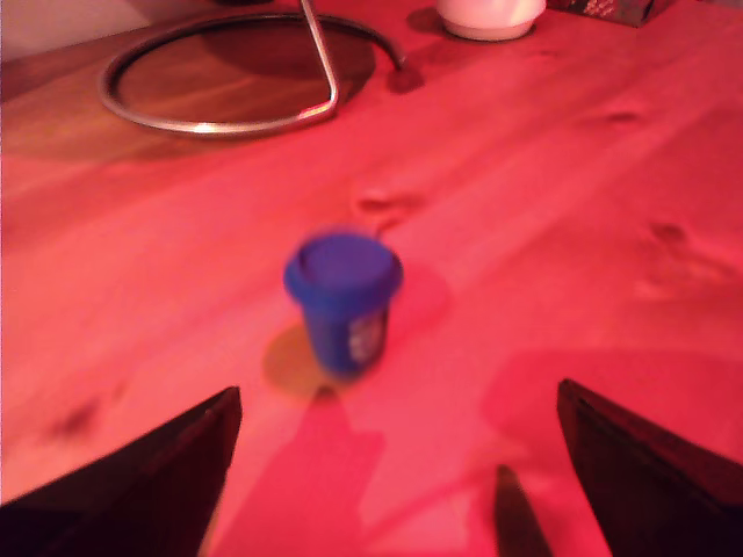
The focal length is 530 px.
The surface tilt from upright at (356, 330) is 10 deg.
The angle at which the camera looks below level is 44 deg.
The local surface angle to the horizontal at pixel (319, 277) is 3 deg.
